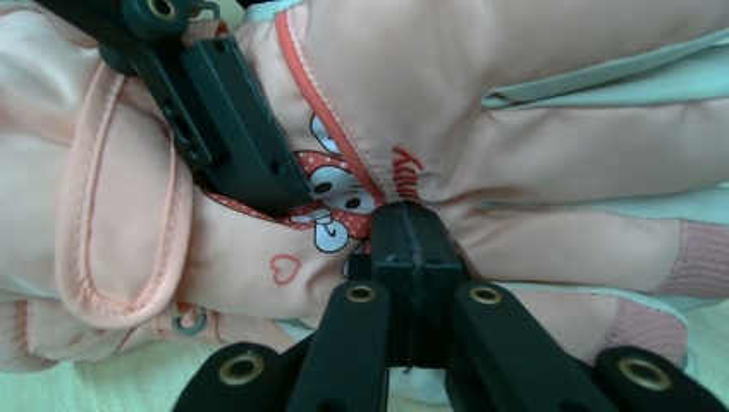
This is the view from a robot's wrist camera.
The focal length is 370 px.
between pixel 435,339 and pixel 559,361 which is further from camera Answer: Pixel 435,339
So how far away from us is pixel 403,352 in this picture (centimeters)? Answer: ~8.0 cm
Camera distance of pixel 222,241 (centimeters)? Answer: ~11.9 cm
Measure pixel 456,272 to pixel 559,361, straight line. Use centimeters. Answer: ~2.6 cm
Has pixel 456,272 got more than 5 cm of space between it and the camera? Answer: Yes
